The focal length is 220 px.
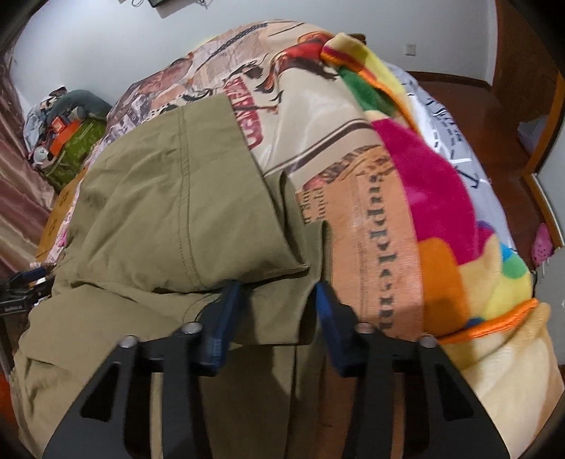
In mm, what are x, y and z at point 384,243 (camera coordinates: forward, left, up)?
(116, -63, -5)

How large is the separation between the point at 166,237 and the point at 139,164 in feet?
0.326

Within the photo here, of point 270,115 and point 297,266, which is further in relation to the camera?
point 270,115

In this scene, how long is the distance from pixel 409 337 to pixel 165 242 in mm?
156

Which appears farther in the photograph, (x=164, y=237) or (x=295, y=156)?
(x=295, y=156)

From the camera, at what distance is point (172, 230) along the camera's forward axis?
0.137 metres

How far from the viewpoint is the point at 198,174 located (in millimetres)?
170

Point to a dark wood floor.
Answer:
(507, 118)

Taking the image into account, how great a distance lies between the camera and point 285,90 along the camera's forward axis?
182 mm

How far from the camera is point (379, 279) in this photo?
109 millimetres

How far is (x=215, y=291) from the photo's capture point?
0.429 feet

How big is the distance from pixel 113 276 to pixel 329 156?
0.645 feet

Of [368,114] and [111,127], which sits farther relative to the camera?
[111,127]

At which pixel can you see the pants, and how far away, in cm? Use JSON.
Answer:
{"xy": [169, 197], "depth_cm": 15.7}

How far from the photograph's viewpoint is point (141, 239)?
14.1 cm

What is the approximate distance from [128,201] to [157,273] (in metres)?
0.074

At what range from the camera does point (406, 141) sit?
14.6 cm

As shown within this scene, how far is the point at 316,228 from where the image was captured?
136 mm

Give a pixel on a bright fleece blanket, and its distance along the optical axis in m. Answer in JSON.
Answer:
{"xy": [423, 184], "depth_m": 0.123}

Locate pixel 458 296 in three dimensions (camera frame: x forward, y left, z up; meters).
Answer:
(0.082, -0.097, -0.033)
